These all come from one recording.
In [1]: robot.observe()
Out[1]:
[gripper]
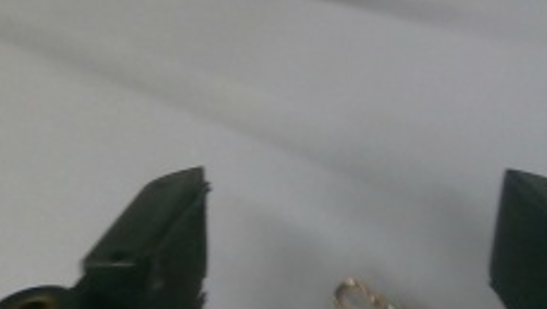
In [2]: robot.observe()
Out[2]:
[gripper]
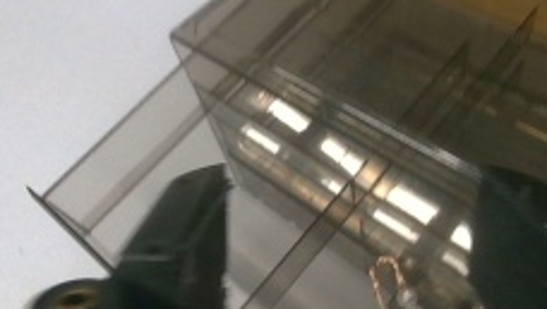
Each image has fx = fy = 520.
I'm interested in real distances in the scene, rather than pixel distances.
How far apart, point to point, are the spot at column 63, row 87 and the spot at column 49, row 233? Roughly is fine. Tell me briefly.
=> 107 mm or so.
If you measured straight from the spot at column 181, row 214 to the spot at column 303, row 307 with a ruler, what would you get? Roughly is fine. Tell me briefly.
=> roughly 159 mm
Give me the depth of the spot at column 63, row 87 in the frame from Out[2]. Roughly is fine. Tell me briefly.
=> Maybe 343 mm.
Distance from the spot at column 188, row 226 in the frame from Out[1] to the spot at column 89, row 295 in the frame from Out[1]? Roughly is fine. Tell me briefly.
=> Estimated: 21 mm.
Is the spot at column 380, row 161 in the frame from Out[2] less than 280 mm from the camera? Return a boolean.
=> true
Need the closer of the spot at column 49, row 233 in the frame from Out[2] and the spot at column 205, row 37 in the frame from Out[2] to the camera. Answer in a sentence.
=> The spot at column 205, row 37 in the frame from Out[2] is nearer.
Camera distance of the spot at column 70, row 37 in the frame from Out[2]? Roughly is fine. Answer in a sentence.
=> The depth is 371 mm.
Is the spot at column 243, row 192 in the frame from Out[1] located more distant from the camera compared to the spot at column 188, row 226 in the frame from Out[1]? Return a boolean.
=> true
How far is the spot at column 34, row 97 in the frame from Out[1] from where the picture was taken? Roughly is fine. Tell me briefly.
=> 208 mm.
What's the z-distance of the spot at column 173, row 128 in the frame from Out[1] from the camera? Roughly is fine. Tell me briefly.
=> Roughly 182 mm from the viewpoint.
